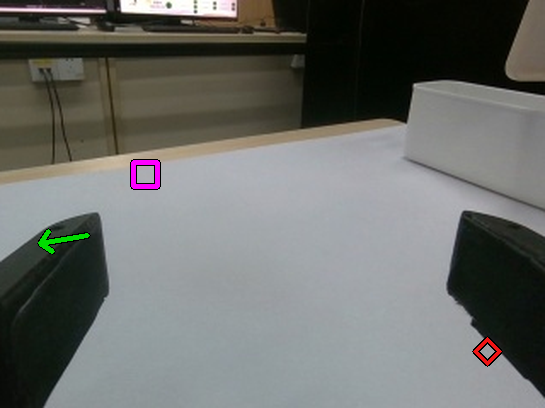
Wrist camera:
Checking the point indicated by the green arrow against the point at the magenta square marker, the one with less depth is the point indicated by the green arrow.
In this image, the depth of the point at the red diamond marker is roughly 22.6 centimeters.
